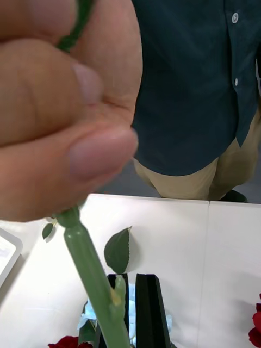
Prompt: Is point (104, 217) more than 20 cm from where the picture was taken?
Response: Yes

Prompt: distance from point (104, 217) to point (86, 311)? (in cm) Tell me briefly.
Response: The actual distance between point (104, 217) and point (86, 311) is close to 22.8 cm.

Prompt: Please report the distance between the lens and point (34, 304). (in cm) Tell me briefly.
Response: From the viewpoint of this photo, point (34, 304) is 47.2 cm away.

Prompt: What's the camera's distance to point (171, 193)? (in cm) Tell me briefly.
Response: Along the camera's viewing axis, point (171, 193) is 50.8 cm out.

